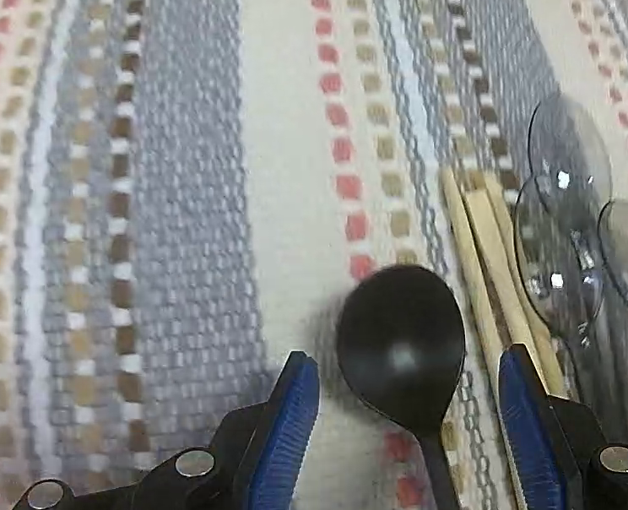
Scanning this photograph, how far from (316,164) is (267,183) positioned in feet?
0.05

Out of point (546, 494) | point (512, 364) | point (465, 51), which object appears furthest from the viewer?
point (465, 51)

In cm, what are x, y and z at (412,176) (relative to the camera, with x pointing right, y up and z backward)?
(3.1, 2.5, -16.0)

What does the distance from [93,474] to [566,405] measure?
11.6cm

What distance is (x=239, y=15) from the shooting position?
171 mm

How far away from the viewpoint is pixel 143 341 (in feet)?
0.44

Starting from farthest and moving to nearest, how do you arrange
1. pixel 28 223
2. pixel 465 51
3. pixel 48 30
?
1. pixel 465 51
2. pixel 48 30
3. pixel 28 223

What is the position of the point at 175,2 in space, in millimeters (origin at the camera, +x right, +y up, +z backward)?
(-54, 90, -169)

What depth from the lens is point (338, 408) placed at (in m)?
0.14

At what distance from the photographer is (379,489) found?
0.13 m

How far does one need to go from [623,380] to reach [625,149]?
0.311 feet

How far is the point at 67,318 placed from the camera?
0.432ft

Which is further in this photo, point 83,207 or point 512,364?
point 83,207

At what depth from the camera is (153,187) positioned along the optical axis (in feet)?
0.48

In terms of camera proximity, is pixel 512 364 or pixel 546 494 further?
pixel 512 364

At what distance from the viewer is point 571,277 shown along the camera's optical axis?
156 mm

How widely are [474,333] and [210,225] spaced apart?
83mm

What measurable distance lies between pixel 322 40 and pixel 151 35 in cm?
6.1

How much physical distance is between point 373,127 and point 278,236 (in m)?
0.05

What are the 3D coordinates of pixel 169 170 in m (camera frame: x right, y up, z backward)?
(-0.044, 0.025, -0.149)

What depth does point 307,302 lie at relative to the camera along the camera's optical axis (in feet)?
0.47

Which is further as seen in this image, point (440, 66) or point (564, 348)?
point (440, 66)

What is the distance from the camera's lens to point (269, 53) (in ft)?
0.55
